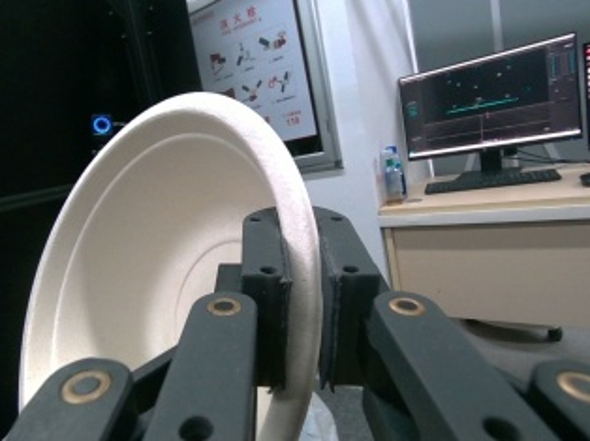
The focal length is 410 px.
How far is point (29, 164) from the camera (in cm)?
128.5
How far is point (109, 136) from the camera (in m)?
1.47
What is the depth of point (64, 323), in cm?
18.8
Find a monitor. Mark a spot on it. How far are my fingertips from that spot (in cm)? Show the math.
Where the fingertips would meet: at (290, 246), depth ≈ 11.2 cm
Monitor: at (487, 106), depth ≈ 152.0 cm
Ahead = object depth - fingertip depth = 152.0 - 11.2 = 140.8 cm
Right of the fingertips ≈ 85.4 cm
Down from the fingertips ≈ -42.5 cm
Total distance = sqrt(ahead^2 + right^2 + down^2) = sqrt(140.8^2 + 85.4^2 + (-42.5)^2) = 170.1 cm
